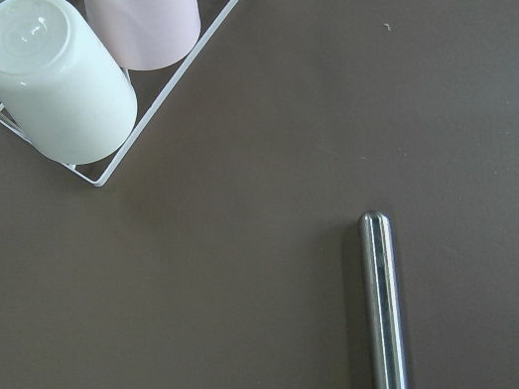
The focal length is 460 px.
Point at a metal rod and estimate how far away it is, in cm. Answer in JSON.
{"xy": [382, 293], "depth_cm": 35.0}
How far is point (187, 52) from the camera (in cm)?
30.6
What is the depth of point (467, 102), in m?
0.397
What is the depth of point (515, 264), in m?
0.373
